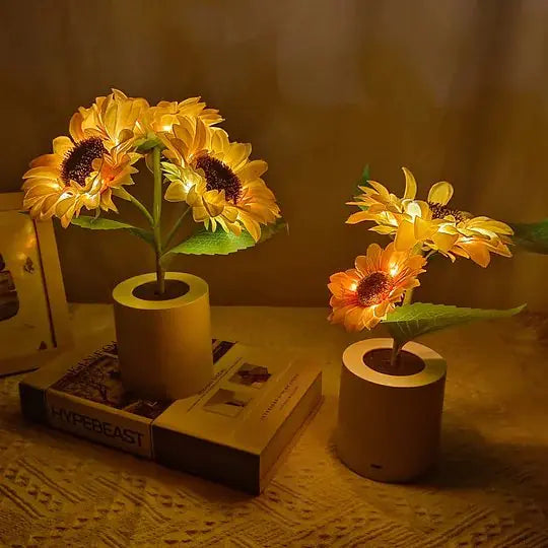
the green leaf at (434,319) z distance from camera: 73.9 cm
depth to the beige cylindrical pot at (390,414): 74.7 cm
measured depth of the small sunflower lamp at (386,298): 74.2 cm
sensor-to-yellow sunflower at (431,222) distance: 72.7 cm
lens-to-book distance: 78.6 cm
the green stem at (157,219) distance from lens: 80.3 cm
estimated depth of the spot at pixel (222,80): 95.5 cm
depth reading for the spot at pixel (68,142): 78.1 cm
